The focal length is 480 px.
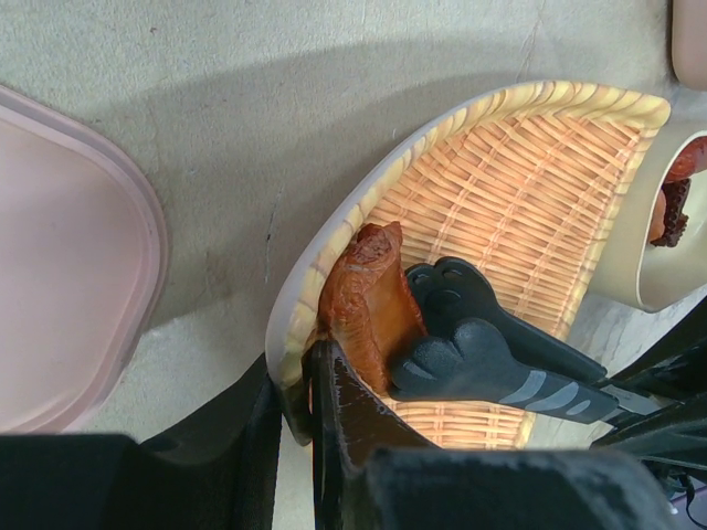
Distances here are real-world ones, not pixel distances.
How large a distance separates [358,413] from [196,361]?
99 millimetres

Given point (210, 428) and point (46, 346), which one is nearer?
point (210, 428)

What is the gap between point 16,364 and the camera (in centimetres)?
13.0

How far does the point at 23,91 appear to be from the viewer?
11.7 cm

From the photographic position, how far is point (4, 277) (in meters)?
0.122

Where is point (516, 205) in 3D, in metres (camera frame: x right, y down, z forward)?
(0.076, -0.028, 0.227)

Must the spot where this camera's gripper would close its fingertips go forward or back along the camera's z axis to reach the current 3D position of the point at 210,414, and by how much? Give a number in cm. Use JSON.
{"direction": "back", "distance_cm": 6.1}

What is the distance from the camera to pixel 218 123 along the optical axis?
5.84 inches

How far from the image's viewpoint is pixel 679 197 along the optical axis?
0.980ft

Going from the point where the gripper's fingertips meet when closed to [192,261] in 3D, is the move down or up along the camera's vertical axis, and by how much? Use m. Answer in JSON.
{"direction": "up", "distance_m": 0.027}

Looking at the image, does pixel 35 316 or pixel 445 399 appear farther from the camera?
pixel 445 399

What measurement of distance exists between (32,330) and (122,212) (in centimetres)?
4.2

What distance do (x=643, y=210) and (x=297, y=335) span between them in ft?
0.652

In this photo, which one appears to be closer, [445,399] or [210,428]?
[210,428]

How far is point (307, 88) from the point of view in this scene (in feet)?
0.536

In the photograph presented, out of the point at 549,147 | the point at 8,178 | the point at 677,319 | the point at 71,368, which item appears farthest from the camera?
the point at 677,319

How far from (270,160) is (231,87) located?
27mm

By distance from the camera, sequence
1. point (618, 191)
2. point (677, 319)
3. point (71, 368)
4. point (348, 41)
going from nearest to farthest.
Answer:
1. point (71, 368)
2. point (348, 41)
3. point (618, 191)
4. point (677, 319)

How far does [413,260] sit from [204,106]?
0.104 m

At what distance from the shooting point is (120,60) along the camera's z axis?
12.8 centimetres

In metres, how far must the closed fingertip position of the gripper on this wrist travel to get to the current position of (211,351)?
0.043

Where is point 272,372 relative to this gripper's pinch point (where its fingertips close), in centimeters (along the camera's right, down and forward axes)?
(-0.5, 0.0, -3.4)

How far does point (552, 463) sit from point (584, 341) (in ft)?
1.118

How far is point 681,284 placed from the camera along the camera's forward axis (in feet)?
1.048

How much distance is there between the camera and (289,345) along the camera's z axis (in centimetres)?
12.1

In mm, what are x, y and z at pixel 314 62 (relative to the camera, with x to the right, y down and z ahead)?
(-14, -69, 162)

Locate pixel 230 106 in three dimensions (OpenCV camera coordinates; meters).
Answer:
(-0.039, -0.050, 0.149)
